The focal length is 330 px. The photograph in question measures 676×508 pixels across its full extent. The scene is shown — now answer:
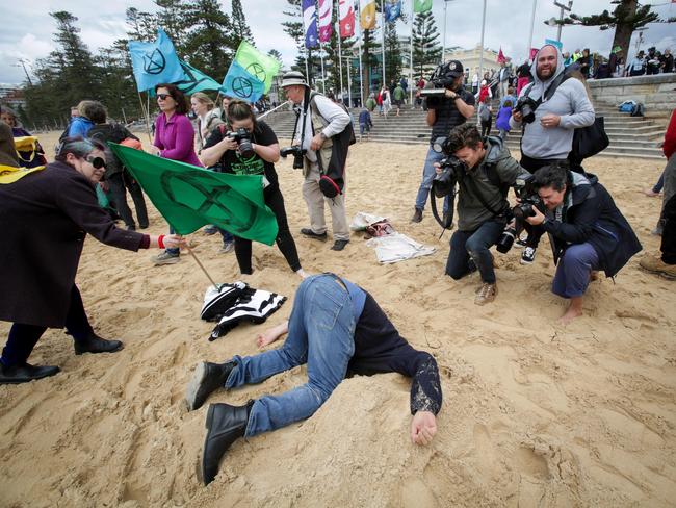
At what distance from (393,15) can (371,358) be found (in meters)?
21.3

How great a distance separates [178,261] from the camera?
13.6ft

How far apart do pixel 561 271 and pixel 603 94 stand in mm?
10771

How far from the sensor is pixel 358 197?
20.3 feet

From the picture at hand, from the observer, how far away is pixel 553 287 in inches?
103

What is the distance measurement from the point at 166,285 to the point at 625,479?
3785 millimetres

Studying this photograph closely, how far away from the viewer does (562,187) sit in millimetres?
2334

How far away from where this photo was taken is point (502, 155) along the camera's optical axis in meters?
2.74

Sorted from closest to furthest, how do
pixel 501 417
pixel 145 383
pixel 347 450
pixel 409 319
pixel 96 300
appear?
pixel 347 450 → pixel 501 417 → pixel 145 383 → pixel 409 319 → pixel 96 300

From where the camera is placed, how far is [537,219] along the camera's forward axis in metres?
2.42

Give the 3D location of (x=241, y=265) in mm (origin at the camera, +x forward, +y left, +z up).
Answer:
(3428, 987, -123)

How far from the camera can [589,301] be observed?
8.98ft

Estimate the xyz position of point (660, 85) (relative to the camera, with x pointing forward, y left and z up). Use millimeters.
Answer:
(8812, -8522, 4432)

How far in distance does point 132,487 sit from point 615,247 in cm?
332

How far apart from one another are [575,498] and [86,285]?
15.0 ft

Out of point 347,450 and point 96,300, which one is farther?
point 96,300

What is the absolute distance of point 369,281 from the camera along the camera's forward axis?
3365 mm

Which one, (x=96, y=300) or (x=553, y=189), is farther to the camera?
(x=96, y=300)

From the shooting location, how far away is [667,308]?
8.57 feet

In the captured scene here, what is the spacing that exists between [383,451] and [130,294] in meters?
3.12

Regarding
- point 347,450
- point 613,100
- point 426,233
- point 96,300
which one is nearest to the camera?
point 347,450

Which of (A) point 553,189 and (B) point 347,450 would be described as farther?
(A) point 553,189

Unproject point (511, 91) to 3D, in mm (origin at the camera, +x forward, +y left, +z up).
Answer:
(14625, -7584, 7128)
